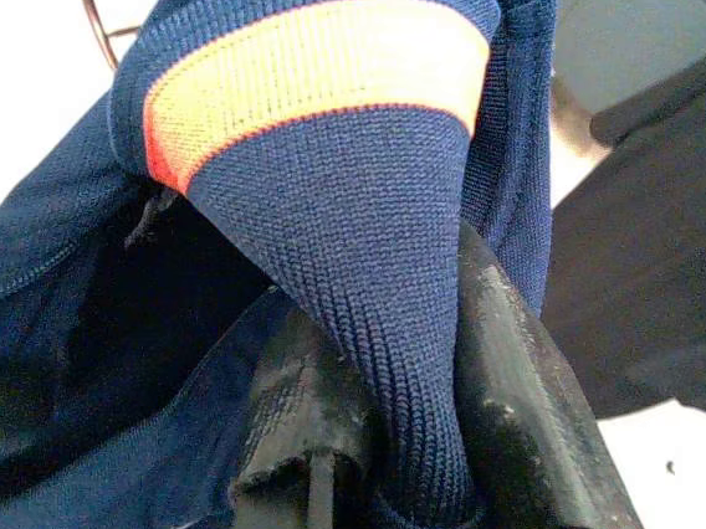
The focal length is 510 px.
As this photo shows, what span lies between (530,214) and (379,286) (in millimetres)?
61

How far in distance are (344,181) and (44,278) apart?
73 mm

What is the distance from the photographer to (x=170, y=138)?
66mm

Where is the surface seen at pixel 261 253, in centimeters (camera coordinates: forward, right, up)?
(6.1, -1.1, 0.1)

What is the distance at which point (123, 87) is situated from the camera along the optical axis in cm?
6.8

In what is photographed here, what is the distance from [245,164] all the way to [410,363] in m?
0.031

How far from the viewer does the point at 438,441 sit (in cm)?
5.7

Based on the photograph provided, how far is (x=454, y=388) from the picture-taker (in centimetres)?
6.0

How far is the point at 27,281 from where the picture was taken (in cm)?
9.5

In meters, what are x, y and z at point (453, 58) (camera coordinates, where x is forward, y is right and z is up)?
(0.064, 0.013, 0.027)

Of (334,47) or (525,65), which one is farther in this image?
(525,65)

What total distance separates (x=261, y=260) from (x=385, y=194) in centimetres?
1.7

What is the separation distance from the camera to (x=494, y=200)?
0.336 ft

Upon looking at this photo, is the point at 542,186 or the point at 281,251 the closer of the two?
the point at 281,251

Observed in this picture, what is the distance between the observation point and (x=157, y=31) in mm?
65

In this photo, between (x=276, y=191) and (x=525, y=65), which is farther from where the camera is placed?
(x=525, y=65)

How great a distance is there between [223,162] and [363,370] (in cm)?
3.1

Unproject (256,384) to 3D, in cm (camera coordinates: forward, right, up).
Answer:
(6.5, -1.2, -1.5)

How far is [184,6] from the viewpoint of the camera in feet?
0.230

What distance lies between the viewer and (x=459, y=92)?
6.5 cm

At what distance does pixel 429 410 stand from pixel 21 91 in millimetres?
999
